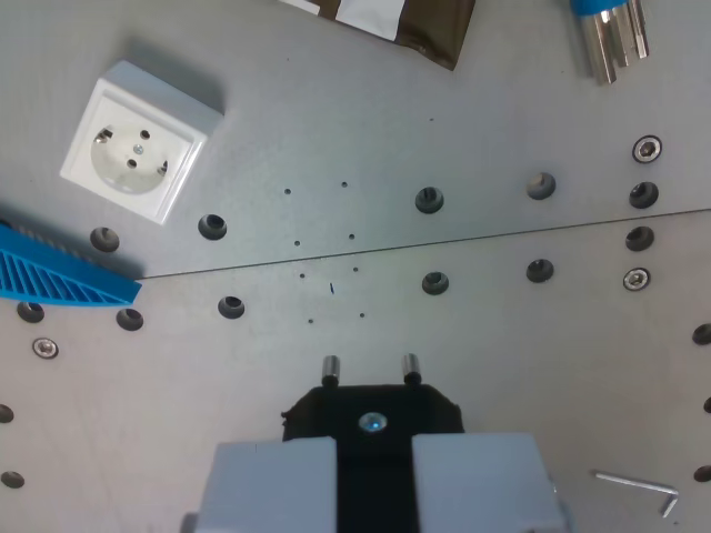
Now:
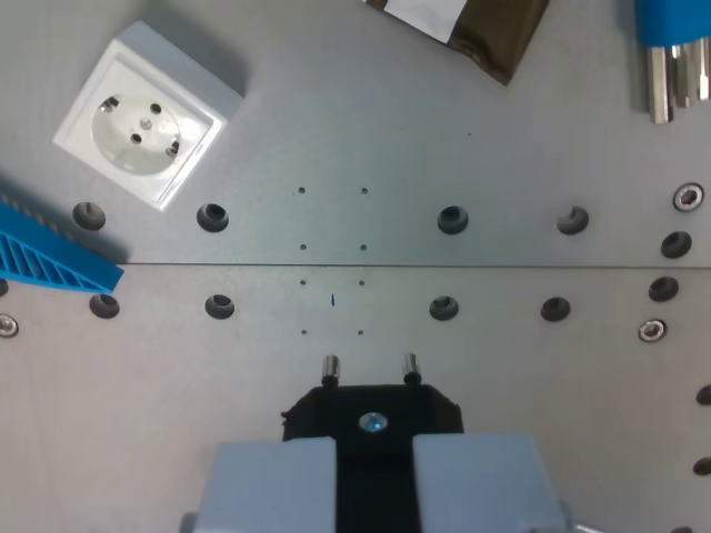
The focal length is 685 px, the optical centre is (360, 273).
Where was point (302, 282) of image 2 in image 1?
[301, 275]
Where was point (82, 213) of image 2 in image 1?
[99, 238]
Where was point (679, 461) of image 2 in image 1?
[685, 403]
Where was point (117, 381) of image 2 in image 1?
[150, 387]
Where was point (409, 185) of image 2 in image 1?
[384, 174]
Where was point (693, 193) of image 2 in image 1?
[652, 145]
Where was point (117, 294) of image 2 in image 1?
[139, 307]
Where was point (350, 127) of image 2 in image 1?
[322, 128]
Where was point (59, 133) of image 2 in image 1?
[64, 167]
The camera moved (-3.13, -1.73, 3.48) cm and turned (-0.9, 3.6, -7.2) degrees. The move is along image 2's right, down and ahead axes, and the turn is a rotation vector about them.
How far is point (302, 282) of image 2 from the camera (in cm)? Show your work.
In image 1: (301, 275)
Lens distortion: small
Corrected for the turn = (301, 275) rotated by (0.9, -3.6, 7.2) degrees = (258, 254)
Disparity in x = 258 − 302 = -44 px
Pixels from centre = 258 − 360 = -102 px
Depth = (focal length × move right − pixels from centre × move ahead) / disparity = (685 × (-3.13) − (-102) × 3.48) / (-44) = (-2144.05 − (-354.96)) / (-44) = -1789.09 / (-44) = 40.7 cm
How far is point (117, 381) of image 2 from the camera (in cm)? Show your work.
In image 1: (150, 387)
Lens distortion: small
Corrected for the turn = (150, 387) rotated by (0.9, -3.6, 7.2) degrees = (90, 348)
Disparity in y = 348 − 381 = -33 px
Pixels from centre = 348 − 273 = 75 px
Depth = (focal length × move down − pixels from centre × move ahead) / disparity = (685 × (-1.73) − 75 × 3.48) / (-33) = (-1185.05 − 261) / (-33) = -1446.05 / (-33) = 43.8 cm
